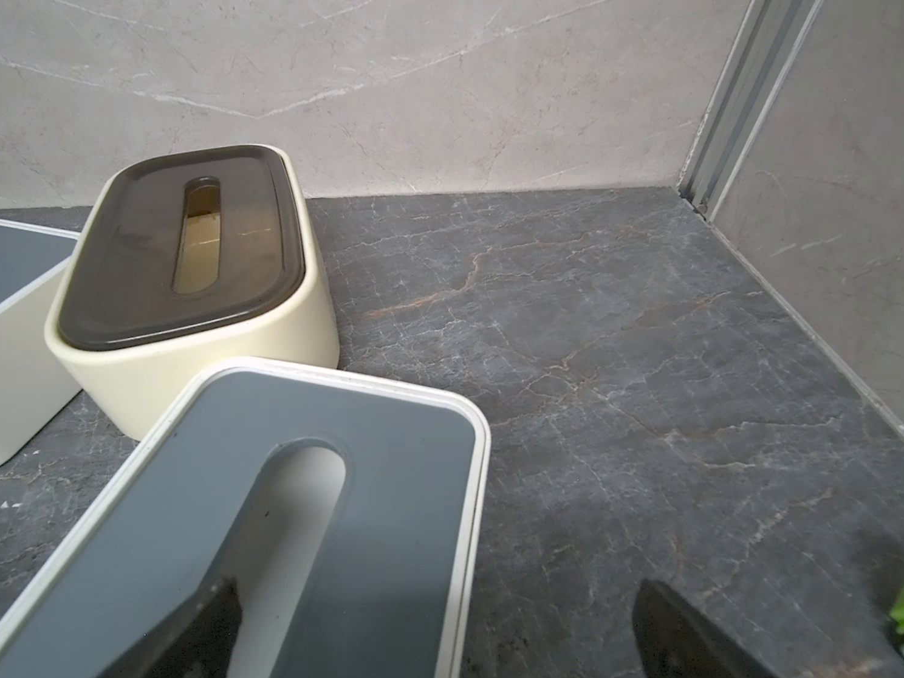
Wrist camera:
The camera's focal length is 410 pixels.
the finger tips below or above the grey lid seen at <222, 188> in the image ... Below
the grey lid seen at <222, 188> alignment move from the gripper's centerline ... Left by 14.1 centimetres and up by 6.6 centimetres
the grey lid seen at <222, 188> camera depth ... 25.7 centimetres
